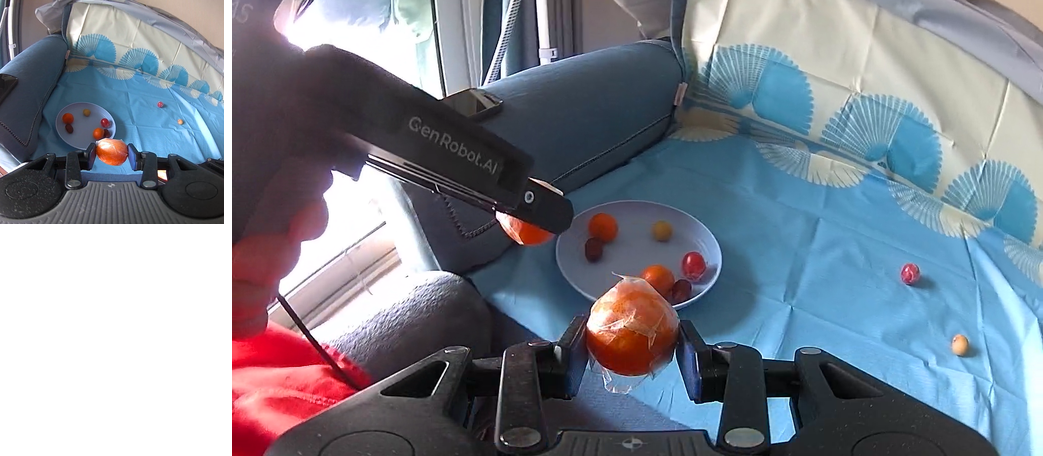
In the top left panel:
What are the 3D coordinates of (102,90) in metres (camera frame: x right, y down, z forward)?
(-0.043, -0.103, 0.602)

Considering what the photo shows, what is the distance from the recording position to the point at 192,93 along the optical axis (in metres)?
0.856

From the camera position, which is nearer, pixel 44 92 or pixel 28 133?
pixel 28 133

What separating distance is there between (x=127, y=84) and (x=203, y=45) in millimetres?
687

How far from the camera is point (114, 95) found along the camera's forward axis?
23.41 inches

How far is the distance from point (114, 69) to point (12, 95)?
2.015ft

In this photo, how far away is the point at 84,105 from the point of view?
0.470 meters

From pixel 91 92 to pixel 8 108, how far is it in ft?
1.253

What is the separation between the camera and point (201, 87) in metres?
0.889

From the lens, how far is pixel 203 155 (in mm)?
456

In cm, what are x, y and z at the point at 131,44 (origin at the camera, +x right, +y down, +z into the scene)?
(11.7, -40.7, 68.7)

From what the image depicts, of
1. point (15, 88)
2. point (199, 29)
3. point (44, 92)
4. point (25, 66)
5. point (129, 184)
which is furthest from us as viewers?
point (199, 29)

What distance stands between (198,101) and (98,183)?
1.001 meters

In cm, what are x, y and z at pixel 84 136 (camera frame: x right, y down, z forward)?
(-8.6, 7.5, 39.5)

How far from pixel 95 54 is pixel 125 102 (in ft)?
1.173

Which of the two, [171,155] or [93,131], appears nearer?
[171,155]

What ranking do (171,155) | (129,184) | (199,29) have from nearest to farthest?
(129,184) < (171,155) < (199,29)

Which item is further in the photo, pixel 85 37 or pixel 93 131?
pixel 85 37

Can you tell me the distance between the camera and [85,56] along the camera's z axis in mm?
699

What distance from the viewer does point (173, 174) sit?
67 millimetres

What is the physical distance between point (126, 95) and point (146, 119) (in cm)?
16.0

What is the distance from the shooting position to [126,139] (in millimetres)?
436

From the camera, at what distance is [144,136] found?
1.527 feet
